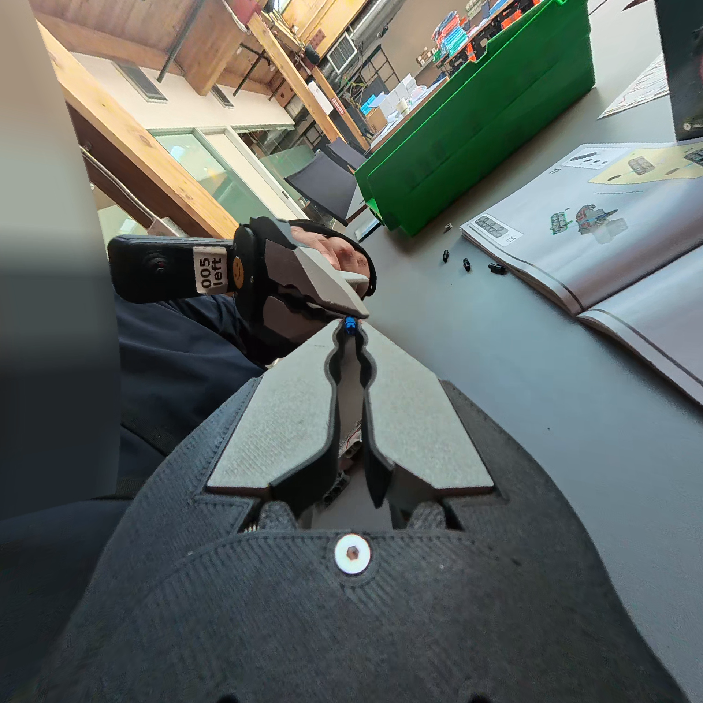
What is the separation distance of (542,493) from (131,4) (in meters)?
5.25

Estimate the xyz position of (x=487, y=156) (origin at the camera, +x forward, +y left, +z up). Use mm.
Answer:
(376, -173, 249)

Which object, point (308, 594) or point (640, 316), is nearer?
point (308, 594)

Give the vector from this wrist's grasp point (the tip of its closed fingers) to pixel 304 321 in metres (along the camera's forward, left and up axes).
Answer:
(0.029, 0.028, 0.005)

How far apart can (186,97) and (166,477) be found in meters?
5.61

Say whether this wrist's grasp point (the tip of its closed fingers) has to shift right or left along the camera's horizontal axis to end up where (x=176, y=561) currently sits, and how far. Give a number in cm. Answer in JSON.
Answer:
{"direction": "left", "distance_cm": 3.0}

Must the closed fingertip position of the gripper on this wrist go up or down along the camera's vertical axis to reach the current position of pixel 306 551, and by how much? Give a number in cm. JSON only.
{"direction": "down", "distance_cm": 4.8}

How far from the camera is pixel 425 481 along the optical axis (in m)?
0.07

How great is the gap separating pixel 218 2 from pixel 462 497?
5.95m

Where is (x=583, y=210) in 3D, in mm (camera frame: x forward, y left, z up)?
(211, -166, 101)

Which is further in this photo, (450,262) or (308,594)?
(450,262)

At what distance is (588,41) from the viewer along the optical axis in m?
0.32

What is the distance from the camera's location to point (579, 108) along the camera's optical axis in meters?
0.34

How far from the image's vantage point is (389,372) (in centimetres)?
9.9

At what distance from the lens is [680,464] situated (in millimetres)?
103

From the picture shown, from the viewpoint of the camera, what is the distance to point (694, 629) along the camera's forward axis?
0.08 m

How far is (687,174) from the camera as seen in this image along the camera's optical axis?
0.532 ft

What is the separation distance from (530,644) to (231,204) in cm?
493.8

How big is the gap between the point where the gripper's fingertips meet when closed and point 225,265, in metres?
0.15

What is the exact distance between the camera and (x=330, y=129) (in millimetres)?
4466

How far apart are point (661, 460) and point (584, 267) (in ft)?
0.35

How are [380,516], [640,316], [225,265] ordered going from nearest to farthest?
[640,316]
[380,516]
[225,265]

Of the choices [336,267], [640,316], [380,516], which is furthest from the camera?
[336,267]

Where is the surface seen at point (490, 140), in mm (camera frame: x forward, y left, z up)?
(366, -172, 262)

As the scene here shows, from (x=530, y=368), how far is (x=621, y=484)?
0.226ft

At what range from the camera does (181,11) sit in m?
3.55

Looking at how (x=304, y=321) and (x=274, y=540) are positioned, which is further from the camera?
(x=304, y=321)
